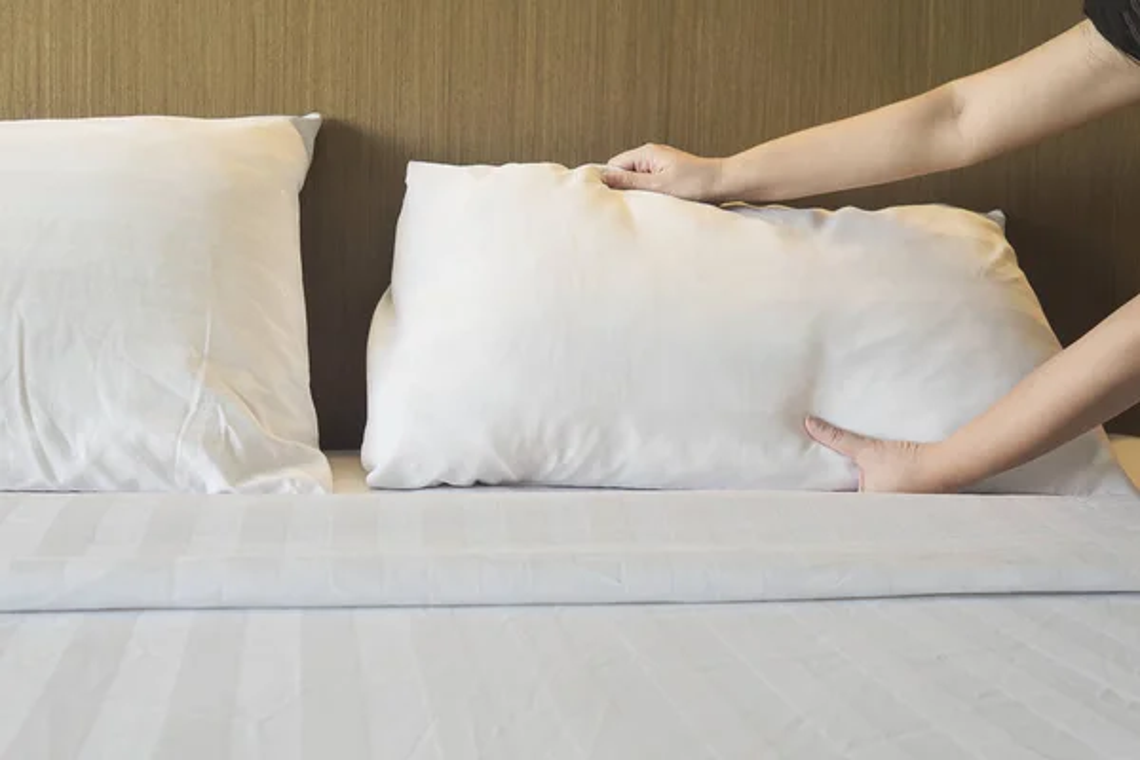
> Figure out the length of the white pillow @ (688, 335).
63.0 centimetres
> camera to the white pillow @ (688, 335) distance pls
179.6 centimetres
